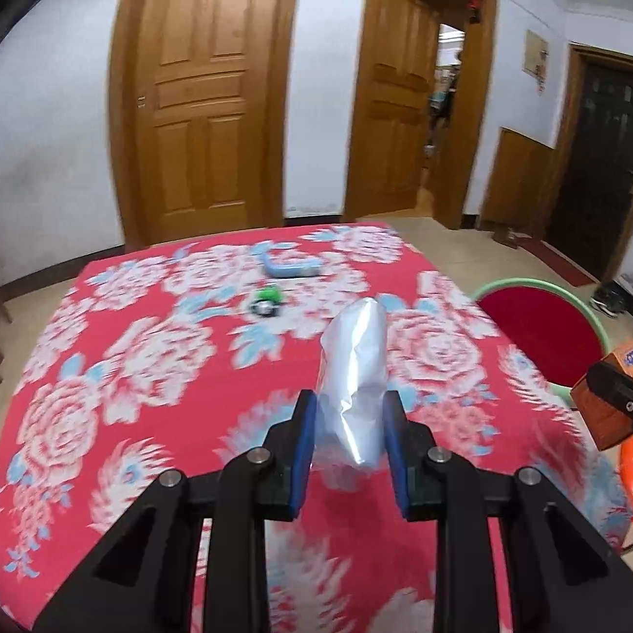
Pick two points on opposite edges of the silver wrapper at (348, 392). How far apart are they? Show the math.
Physical size ≈ 2.6 cm
Endpoints: (316, 391), (384, 395)
Apparent size = √((384 - 316)² + (395 - 391)²) = 68 px
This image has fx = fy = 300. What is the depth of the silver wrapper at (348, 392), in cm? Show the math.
Depth = focal length × physical size / apparent size = 300 × 2.6 / 68 = 11.5 cm
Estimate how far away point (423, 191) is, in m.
2.690
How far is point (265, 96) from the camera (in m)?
1.260
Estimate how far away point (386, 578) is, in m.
0.120
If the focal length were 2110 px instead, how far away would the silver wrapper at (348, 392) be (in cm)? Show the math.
Depth = focal length × physical size / apparent size = 2110 × 2.6 / 68 = 80.7 cm
